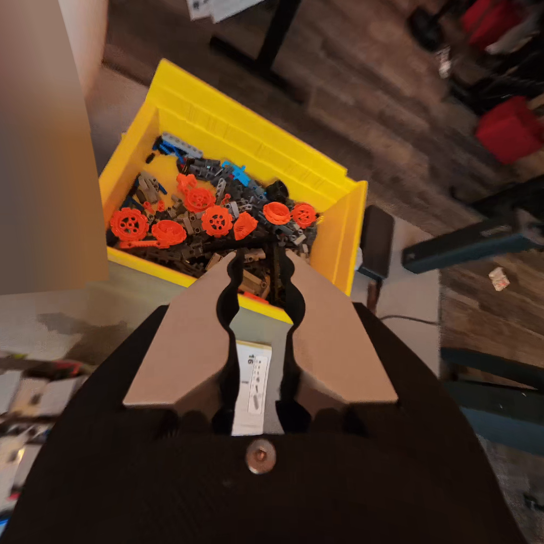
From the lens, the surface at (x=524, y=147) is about 7ft away.
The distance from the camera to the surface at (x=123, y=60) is 4ft.
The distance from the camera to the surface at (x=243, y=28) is 5ft.
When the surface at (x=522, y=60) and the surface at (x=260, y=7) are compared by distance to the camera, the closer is the surface at (x=260, y=7).
